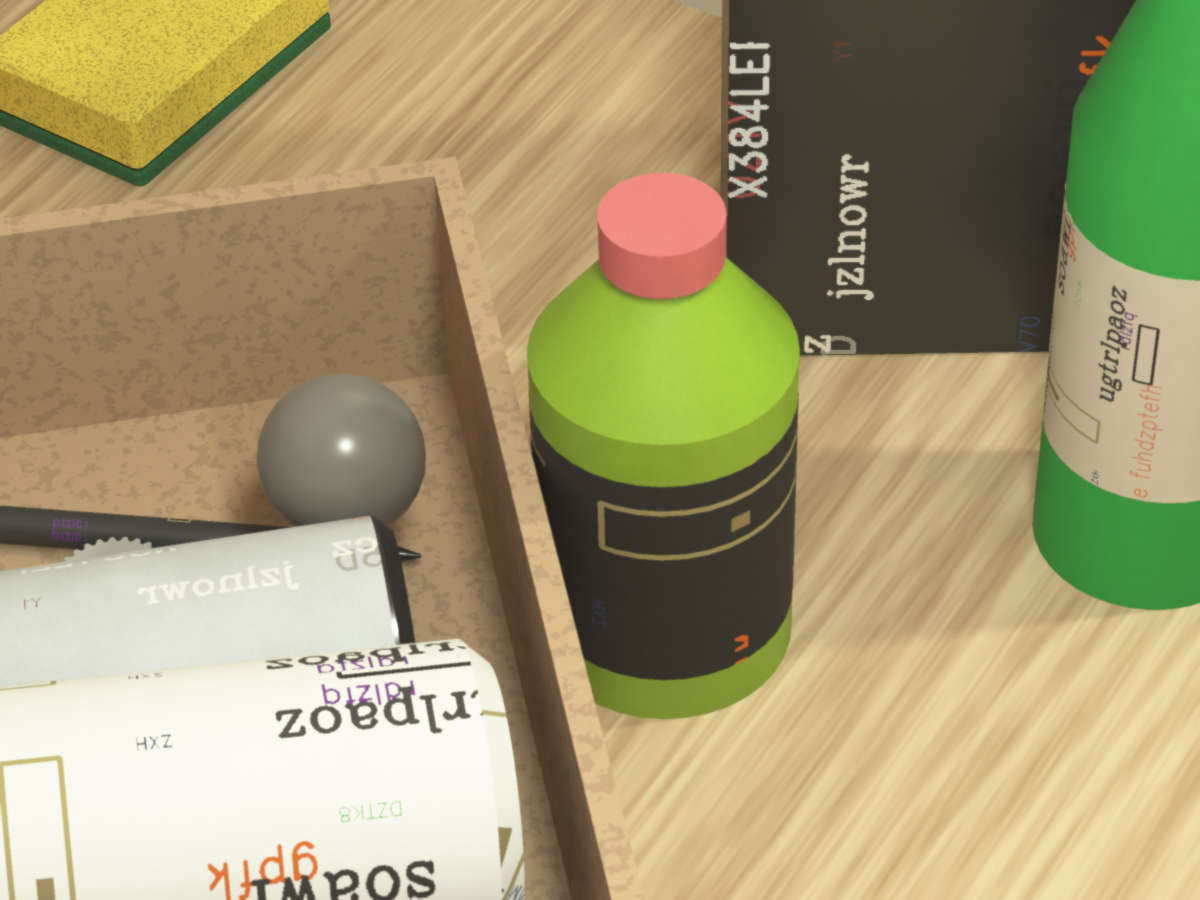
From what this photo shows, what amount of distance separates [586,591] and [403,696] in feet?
0.339

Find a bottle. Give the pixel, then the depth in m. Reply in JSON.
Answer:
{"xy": [669, 455], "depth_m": 0.785}

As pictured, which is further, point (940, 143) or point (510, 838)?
point (940, 143)

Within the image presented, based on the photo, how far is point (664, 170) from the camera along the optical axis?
1.007 m

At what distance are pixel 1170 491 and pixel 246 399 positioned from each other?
0.260m

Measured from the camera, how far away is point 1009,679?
85.8cm

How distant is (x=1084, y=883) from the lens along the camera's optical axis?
2.658 ft

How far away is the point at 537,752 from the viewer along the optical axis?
0.838 meters

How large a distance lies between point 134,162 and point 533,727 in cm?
25.5

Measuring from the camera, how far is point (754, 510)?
809 millimetres

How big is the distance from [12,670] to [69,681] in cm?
4.1

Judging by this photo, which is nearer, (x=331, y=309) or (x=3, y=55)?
(x=331, y=309)

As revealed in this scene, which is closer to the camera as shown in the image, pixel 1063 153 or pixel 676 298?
pixel 676 298

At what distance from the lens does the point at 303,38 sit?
104.9 cm

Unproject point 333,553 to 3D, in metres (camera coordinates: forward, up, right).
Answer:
(0.799, -0.025, -0.064)

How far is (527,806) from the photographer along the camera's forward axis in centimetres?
82.7

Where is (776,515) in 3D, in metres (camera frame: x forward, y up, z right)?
(0.819, -0.016, 0.043)

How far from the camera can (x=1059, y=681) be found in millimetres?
857
